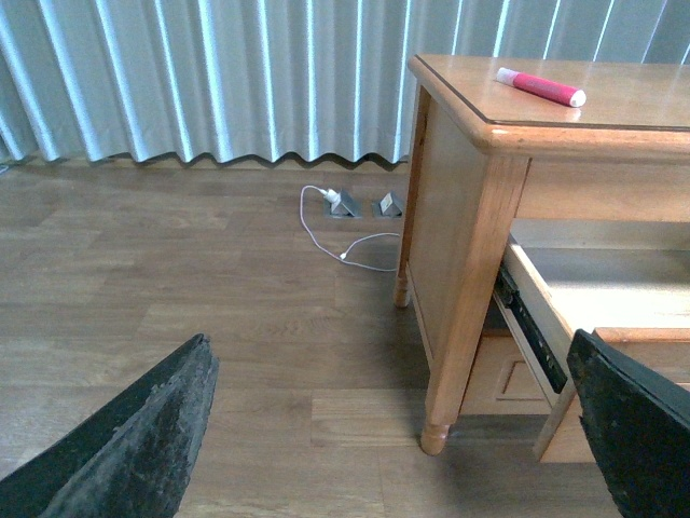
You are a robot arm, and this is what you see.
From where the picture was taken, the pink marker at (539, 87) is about 44.3 cm away.
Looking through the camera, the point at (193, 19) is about 135.3 cm away.
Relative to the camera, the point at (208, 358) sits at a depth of 9.7 cm.
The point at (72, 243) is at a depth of 117.5 cm.
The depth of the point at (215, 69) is 143.8 cm.
